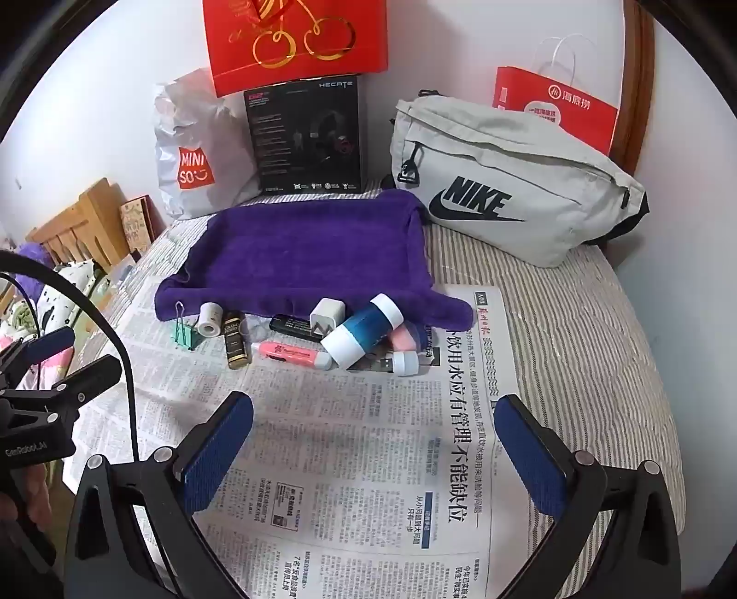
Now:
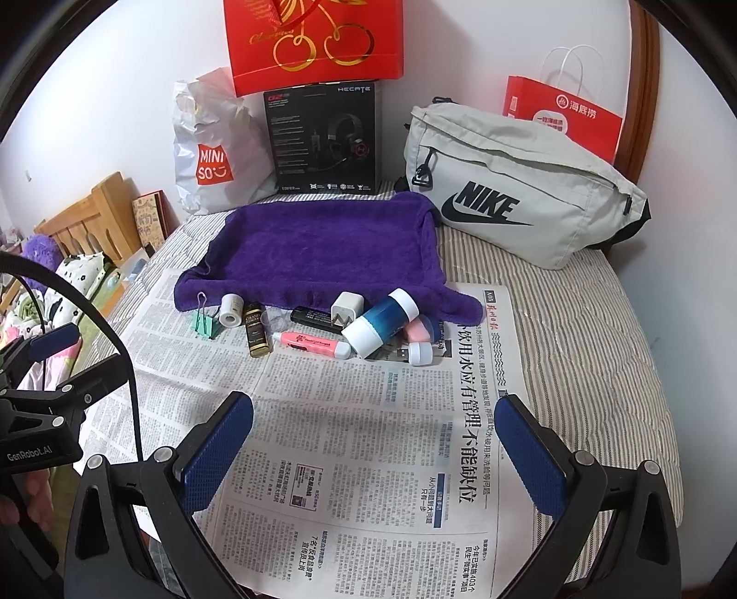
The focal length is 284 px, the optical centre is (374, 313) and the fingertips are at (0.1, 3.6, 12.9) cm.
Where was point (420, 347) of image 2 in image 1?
[405, 356]
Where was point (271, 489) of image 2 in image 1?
[251, 508]
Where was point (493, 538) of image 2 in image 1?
[485, 558]
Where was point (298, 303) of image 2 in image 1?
[278, 311]
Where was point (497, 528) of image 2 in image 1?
[489, 547]
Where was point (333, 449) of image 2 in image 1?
[314, 467]
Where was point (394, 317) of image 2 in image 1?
[376, 325]
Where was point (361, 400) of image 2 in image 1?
[342, 414]
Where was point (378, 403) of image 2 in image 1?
[360, 418]
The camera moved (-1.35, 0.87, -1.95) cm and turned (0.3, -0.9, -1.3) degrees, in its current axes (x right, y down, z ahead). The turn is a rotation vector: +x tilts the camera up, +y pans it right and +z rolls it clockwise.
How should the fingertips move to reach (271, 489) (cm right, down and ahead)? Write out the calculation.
Match in image 1: (251, 508)
Lens distortion: too large to triangulate
Depth ≈ 19.8 cm
Right of the camera ≈ -8.9 cm
Down from the camera ≈ 15.2 cm
Offset = (right, down, depth) − fingertips = (-8.9, 15.2, 19.8) − (0.1, 3.6, 12.9) = (-9.0, 11.6, 6.9) cm
Between the fingers? no
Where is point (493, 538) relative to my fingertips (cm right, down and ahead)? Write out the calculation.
Match in image 1: (485, 558)
Lens distortion: too large to triangulate
Depth ≈ 16.5 cm
Right of the camera ≈ 9.9 cm
Down from the camera ≈ 18.8 cm
Offset = (right, down, depth) − fingertips = (9.9, 18.8, 16.5) − (0.1, 3.6, 12.9) = (9.8, 15.2, 3.6) cm
Between the fingers? no
